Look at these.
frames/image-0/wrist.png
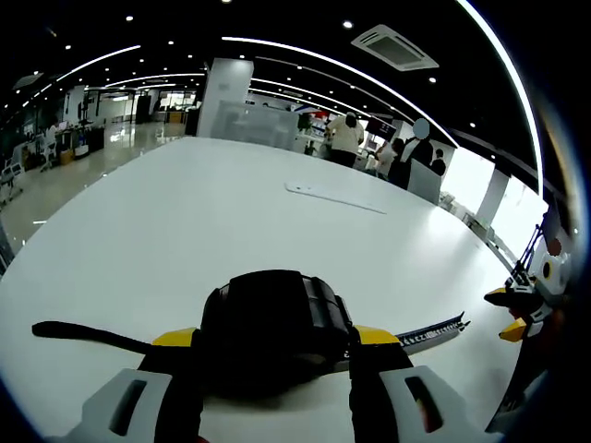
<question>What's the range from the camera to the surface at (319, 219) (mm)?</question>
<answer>355</answer>
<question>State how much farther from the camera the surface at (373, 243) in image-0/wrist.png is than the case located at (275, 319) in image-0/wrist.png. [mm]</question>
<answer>259</answer>
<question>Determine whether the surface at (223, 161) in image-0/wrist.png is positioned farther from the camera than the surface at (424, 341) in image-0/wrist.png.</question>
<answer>yes</answer>
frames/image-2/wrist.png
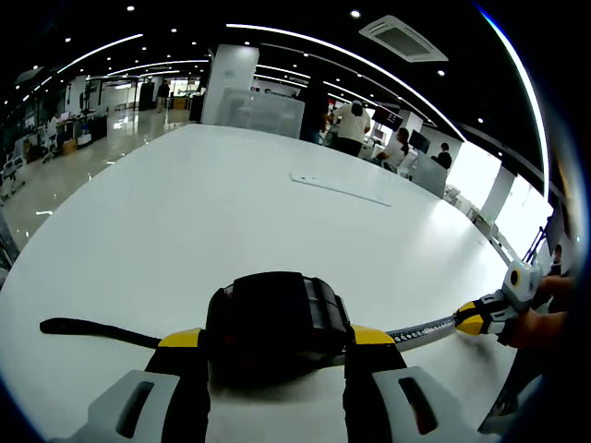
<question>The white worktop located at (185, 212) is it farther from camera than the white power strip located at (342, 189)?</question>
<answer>no</answer>
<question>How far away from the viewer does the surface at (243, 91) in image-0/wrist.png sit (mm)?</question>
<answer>4326</answer>
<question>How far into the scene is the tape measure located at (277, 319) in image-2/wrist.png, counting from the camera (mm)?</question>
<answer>80</answer>
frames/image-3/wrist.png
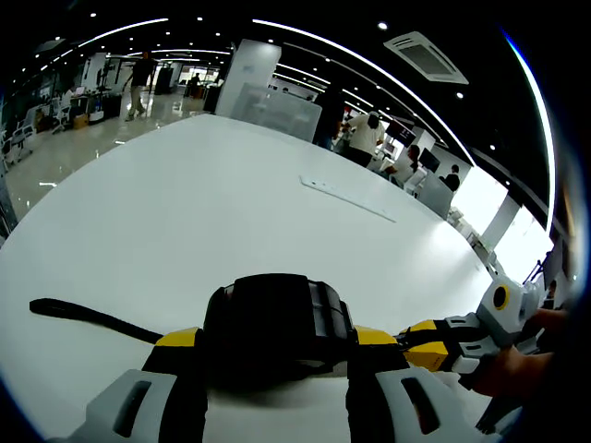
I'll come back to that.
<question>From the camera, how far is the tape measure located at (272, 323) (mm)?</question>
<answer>74</answer>
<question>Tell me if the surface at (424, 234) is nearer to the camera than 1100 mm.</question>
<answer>yes</answer>
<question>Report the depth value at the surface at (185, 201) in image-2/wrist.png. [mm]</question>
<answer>268</answer>
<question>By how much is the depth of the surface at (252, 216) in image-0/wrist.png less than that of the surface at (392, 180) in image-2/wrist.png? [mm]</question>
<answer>551</answer>
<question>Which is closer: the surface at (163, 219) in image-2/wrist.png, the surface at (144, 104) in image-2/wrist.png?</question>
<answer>surface at (163, 219) in image-2/wrist.png</answer>
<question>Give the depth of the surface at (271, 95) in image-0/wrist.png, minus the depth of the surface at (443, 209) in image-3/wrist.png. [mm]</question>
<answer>4136</answer>
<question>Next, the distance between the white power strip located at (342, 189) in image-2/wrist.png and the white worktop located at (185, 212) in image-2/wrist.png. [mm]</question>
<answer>374</answer>
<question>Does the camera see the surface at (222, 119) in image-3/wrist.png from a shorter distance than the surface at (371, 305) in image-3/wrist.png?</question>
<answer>no</answer>
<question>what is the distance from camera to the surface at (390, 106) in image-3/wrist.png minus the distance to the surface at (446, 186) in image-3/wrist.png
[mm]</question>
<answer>3858</answer>
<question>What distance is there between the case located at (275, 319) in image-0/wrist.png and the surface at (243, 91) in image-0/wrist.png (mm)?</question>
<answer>5977</answer>
